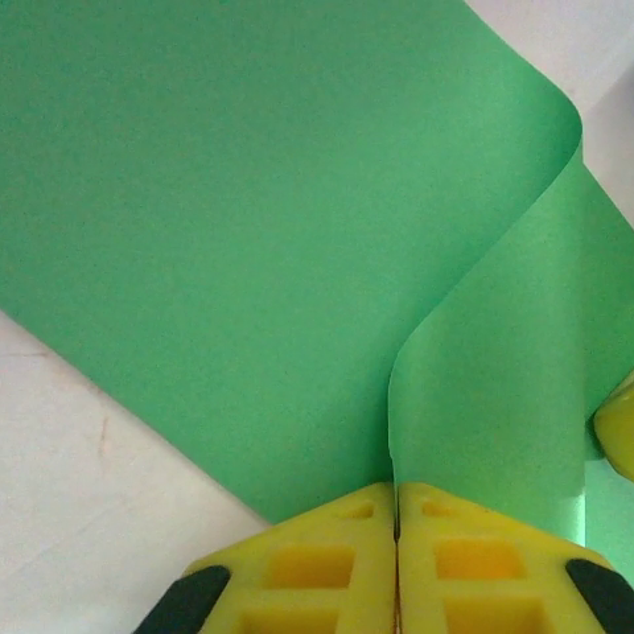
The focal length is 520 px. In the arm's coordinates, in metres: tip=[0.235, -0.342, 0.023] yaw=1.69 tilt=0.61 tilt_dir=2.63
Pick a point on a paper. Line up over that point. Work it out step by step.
Paper: pixel (225, 197)
Where the gripper would land: (385, 499)
Gap right in the image ≈ -0.030 m
Gap up in the image ≈ 0.055 m
Image right, in the arm's axes = (cos(yaw), sin(yaw)) = (cos(1.69), sin(1.69)) = (-0.119, 0.993)
Image up, in the arm's axes = (-sin(yaw), cos(yaw)) = (-0.993, -0.119)
Move = gap right · image right + gap up · image up = -0.030 · (-0.119, 0.993) + 0.055 · (-0.993, -0.119) = (-0.051, -0.036) m
Target = tip + move = (0.235, -0.342) + (-0.051, -0.036) = (0.184, -0.378) m
Length of the move = √((-0.051)² + (-0.036)²) = 0.062 m
Lined up before the move (within 0.02 m)? 0.062 ≥ 0.02, so no
